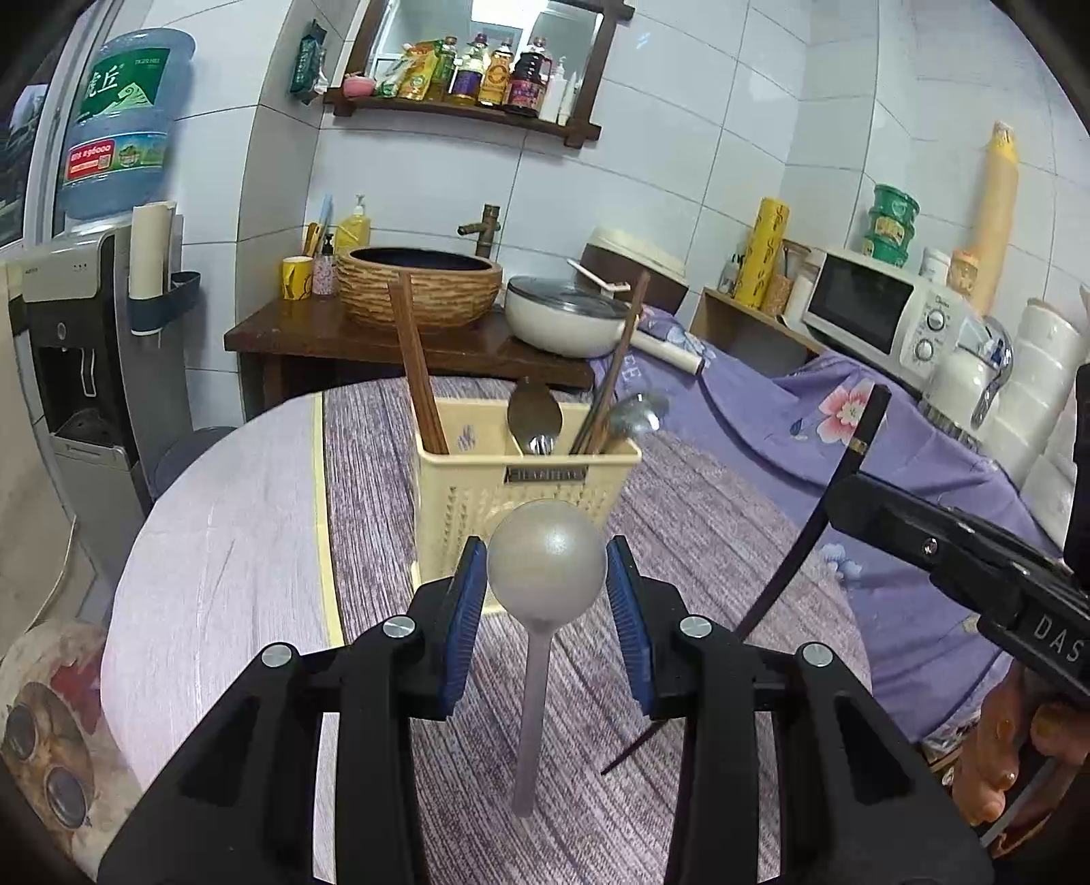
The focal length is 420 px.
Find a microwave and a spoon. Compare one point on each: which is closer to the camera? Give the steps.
Microwave: pixel (860, 312), depth ≈ 79.2 cm
Spoon: pixel (535, 419), depth ≈ 28.9 cm
Comparison: 28.9 < 79.2
Closer to the camera: spoon
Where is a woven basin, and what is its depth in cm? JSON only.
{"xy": [456, 290], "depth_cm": 77.8}
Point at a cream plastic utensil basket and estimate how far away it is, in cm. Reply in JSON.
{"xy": [467, 489], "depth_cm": 23.7}
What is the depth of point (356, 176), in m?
0.92
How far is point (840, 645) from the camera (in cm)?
33.0
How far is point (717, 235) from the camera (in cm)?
120.3
